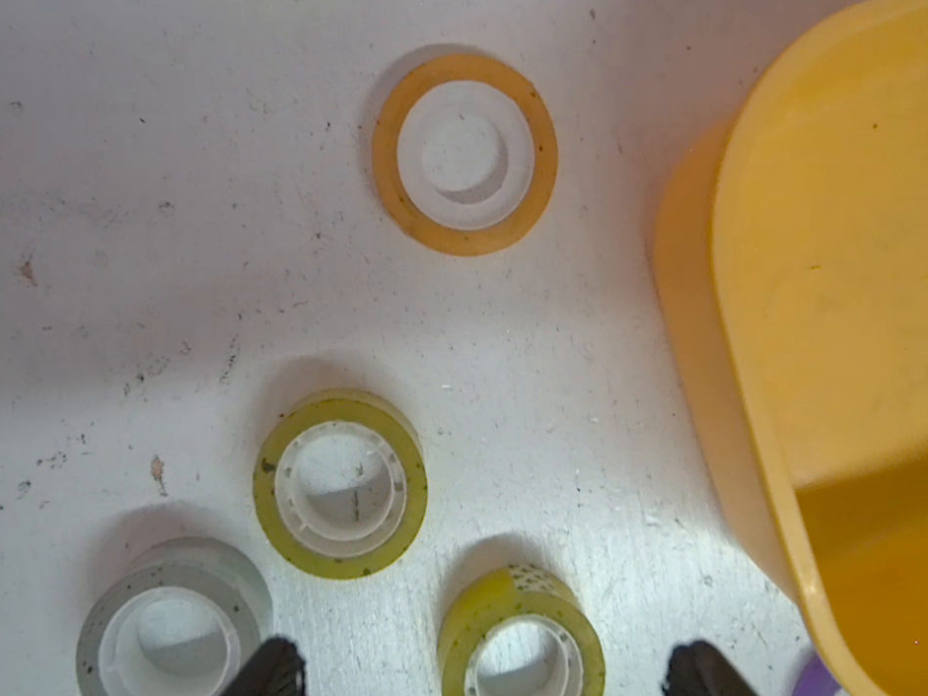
distance from camera to the yellowish roll near (336,468)? (Unit: inches) Roughly is fine. Digits only.
Answer: 8
How wide must the gripper open to fit around the yellowish roll near (336,468)? (Unit: inches) Roughly is fine. Digits only.
Answer: 2
